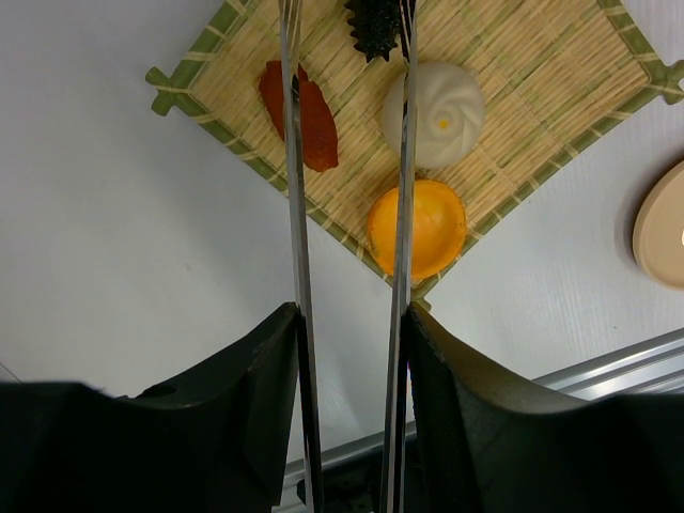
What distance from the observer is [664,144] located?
281 mm

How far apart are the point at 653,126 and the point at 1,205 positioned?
0.428m

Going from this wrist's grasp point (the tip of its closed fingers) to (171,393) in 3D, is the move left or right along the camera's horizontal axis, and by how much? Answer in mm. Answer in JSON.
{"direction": "left", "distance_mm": 30}

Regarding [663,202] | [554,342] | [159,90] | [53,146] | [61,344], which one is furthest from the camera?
[554,342]

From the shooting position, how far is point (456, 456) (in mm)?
74

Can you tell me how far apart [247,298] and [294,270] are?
1.77 inches

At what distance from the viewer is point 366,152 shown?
262 millimetres

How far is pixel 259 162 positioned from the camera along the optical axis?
0.254 metres

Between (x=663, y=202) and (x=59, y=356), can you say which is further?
(x=59, y=356)

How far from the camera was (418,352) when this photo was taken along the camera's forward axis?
0.384 feet

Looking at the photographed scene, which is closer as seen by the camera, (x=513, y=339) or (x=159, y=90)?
(x=159, y=90)

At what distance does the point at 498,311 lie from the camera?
0.335m

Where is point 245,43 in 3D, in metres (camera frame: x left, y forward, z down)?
(0.055, 0.225, -0.116)

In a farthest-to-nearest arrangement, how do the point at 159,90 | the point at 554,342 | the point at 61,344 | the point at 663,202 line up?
1. the point at 554,342
2. the point at 61,344
3. the point at 663,202
4. the point at 159,90

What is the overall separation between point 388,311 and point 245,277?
0.112 m

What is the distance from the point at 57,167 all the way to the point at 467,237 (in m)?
0.268

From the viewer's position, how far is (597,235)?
310 mm

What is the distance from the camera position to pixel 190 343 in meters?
0.326

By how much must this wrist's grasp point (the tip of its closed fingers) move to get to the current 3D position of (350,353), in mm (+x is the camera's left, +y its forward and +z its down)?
(-1, 194, 60)

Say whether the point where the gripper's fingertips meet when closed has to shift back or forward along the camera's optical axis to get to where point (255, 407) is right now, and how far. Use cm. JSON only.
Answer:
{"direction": "back", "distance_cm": 6.5}

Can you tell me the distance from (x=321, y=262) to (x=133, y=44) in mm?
173

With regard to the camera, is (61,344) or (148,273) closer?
(148,273)

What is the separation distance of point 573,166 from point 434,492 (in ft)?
0.845

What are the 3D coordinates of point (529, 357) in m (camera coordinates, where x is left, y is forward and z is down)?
(-0.159, 0.362, 0.087)

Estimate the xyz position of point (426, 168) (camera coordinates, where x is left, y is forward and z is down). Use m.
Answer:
(-0.047, 0.249, -0.053)

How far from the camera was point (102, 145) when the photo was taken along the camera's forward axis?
252 mm

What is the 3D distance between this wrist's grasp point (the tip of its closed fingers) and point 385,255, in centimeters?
11.6
